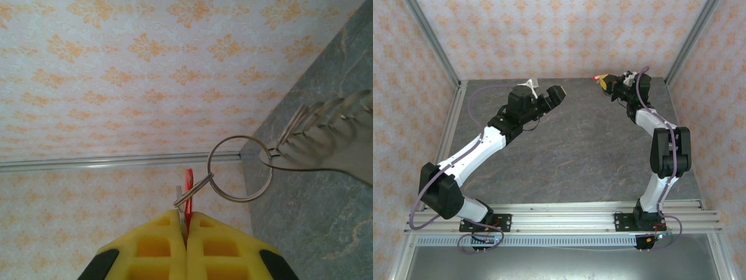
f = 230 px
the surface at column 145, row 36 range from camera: 33 centimetres
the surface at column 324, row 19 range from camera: 32 centimetres
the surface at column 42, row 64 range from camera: 37 centimetres
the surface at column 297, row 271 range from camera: 47 centimetres
